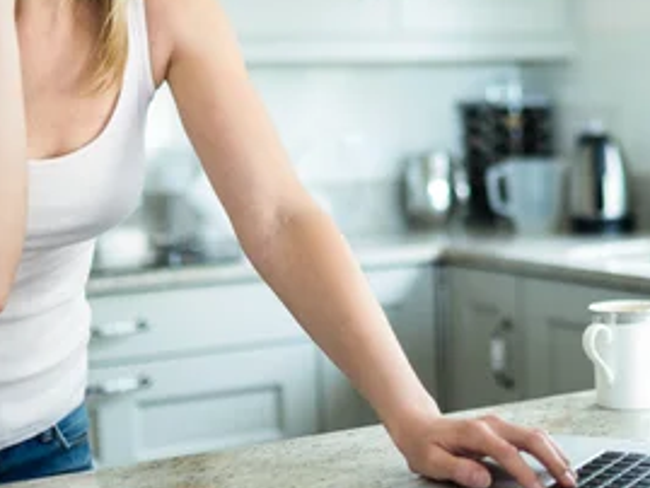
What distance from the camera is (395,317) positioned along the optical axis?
3106 millimetres

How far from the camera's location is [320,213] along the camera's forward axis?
4.55 ft

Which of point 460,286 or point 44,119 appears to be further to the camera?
point 460,286

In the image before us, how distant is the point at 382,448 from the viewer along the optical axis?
1.24m

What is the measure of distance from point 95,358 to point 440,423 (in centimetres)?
178

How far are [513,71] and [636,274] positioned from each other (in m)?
1.40

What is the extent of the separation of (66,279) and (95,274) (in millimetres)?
1408

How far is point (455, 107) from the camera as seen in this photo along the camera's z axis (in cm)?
375

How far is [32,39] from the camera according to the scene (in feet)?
4.79

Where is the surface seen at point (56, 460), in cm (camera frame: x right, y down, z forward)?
(-27, 22, 149)

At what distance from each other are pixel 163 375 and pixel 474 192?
1.18 meters

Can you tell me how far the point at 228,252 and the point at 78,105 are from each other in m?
1.73

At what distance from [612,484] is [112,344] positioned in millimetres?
1886

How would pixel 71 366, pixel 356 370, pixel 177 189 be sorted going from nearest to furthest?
pixel 356 370, pixel 71 366, pixel 177 189

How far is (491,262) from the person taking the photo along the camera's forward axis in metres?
2.97

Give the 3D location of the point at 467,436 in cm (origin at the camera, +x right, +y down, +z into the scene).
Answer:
(11, 15, 107)

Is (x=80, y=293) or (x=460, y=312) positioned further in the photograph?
(x=460, y=312)

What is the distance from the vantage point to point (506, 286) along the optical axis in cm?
296

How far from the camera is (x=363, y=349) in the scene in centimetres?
127

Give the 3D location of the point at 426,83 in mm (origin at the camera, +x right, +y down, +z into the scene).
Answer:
(267, -425, 3711)

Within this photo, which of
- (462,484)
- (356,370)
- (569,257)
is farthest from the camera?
(569,257)

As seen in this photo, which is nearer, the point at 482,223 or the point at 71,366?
the point at 71,366

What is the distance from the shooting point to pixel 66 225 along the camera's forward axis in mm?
1434
